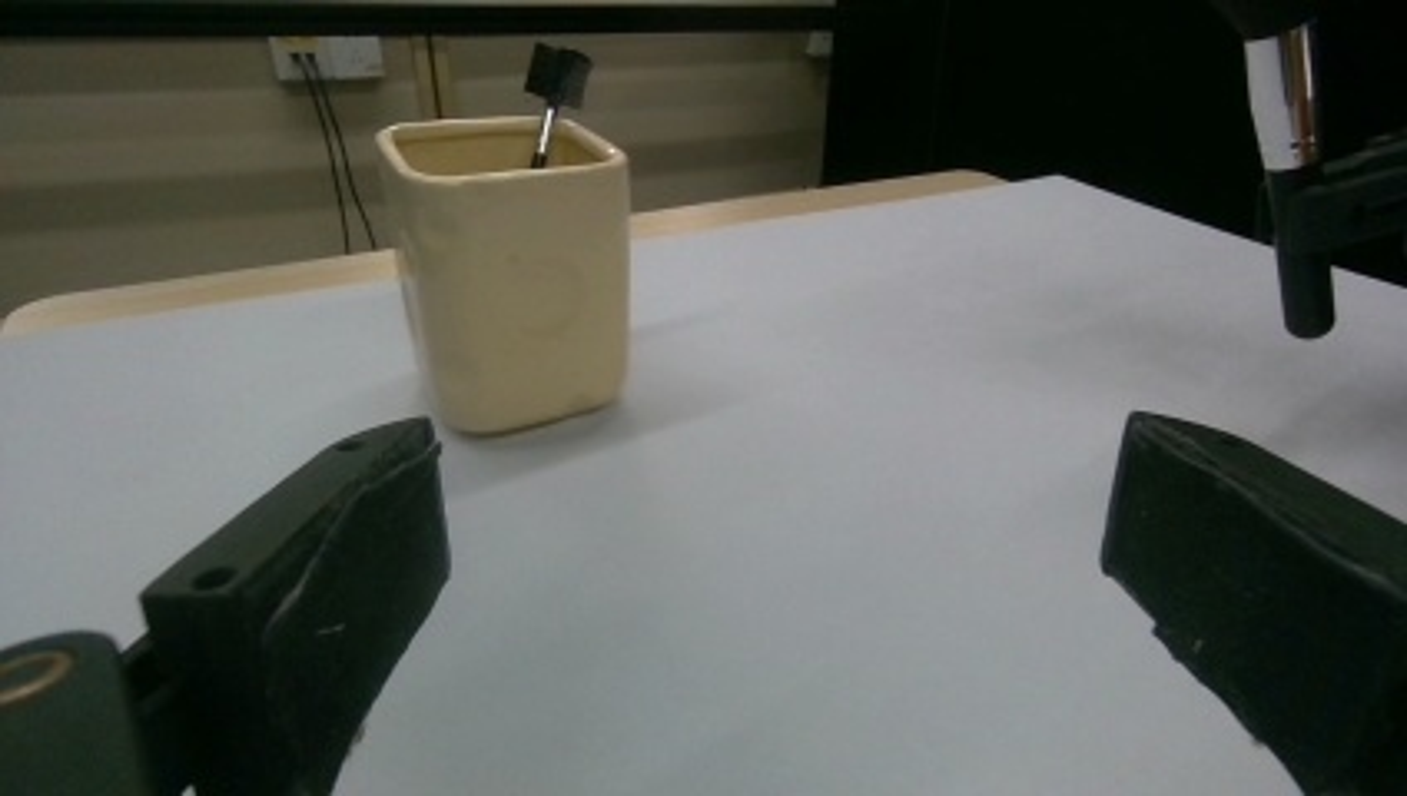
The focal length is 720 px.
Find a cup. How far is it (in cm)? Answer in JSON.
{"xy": [509, 230], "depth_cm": 24.9}
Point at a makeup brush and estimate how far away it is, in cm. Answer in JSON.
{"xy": [559, 67], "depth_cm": 30.4}
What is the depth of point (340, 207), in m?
1.343
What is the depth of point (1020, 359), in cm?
37.9
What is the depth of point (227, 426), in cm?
29.4
